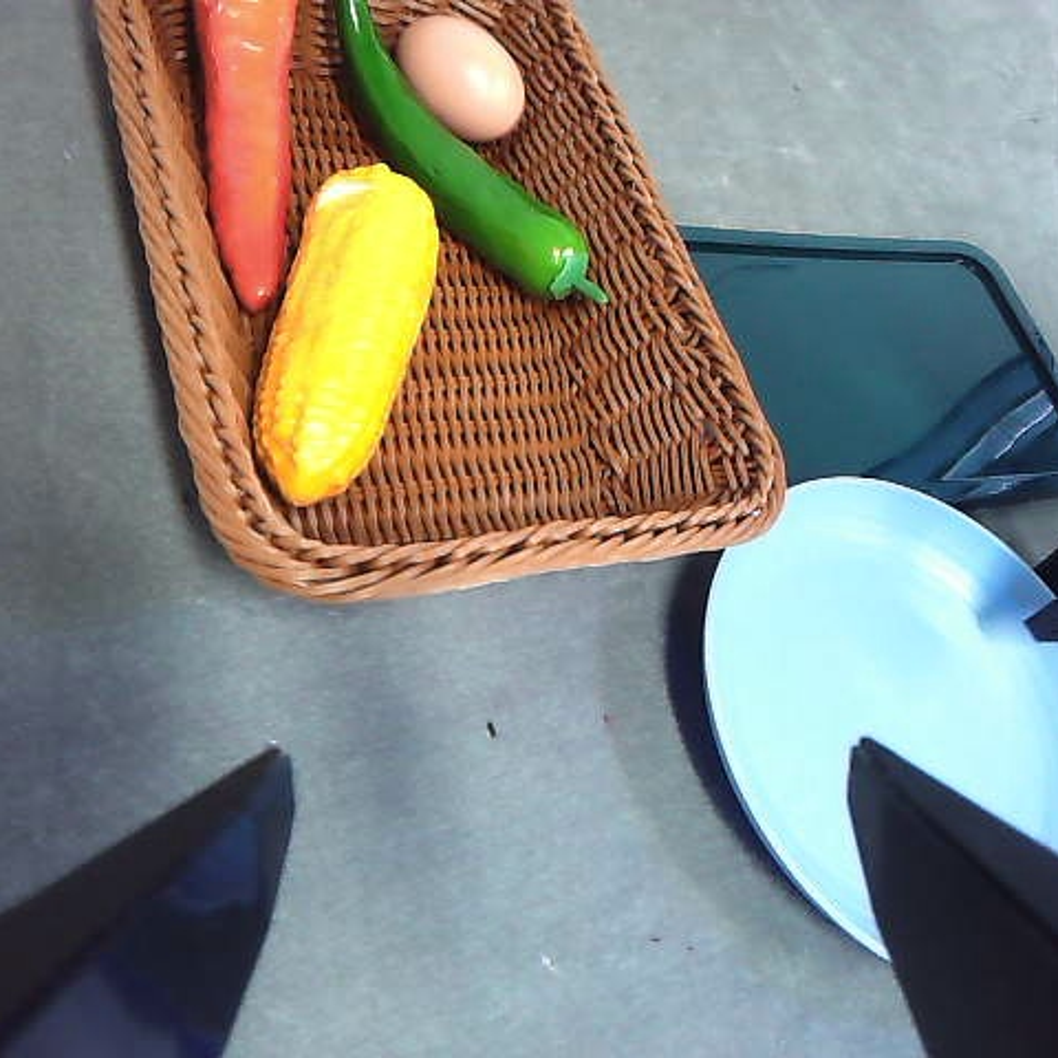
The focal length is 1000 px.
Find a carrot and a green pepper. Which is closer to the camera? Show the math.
Carrot: at (250, 131), depth ≈ 35.3 cm
Green pepper: at (468, 175), depth ≈ 40.2 cm
Comparison: 35.3 < 40.2
Answer: carrot
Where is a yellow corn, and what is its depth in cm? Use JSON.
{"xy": [349, 331], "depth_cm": 31.6}
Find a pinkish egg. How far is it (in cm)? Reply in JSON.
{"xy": [459, 73], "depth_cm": 41.8}
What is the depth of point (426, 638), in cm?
34.1
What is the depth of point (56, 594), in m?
0.300
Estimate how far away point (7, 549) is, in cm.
30.1
